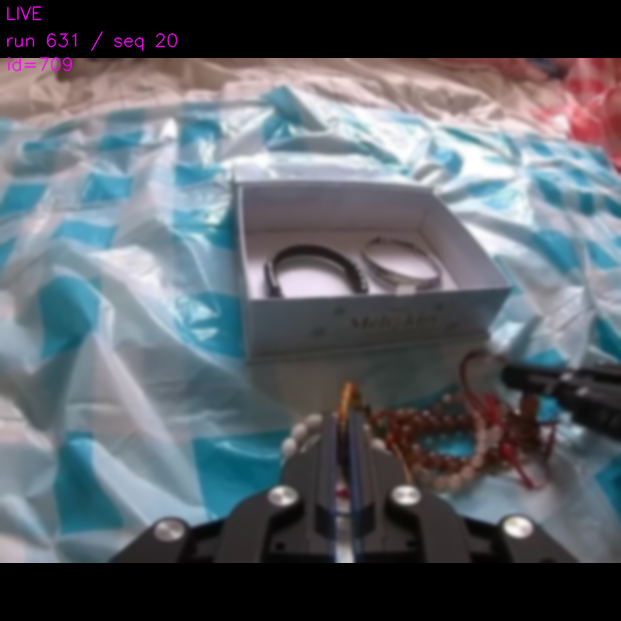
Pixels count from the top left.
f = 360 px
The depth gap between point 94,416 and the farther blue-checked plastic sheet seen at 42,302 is 4cm.
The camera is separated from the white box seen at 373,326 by 22cm.
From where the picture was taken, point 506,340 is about 25cm away.
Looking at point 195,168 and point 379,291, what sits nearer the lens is point 379,291.
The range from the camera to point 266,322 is 20cm.
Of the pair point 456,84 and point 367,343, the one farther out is point 456,84.
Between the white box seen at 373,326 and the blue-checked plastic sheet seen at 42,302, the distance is 22cm.
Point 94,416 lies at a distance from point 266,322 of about 11cm.
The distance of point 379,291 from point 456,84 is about 79cm.
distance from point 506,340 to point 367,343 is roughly 11cm
